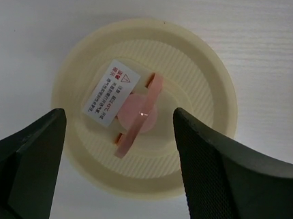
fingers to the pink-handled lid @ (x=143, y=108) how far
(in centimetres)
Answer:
1.9 cm.
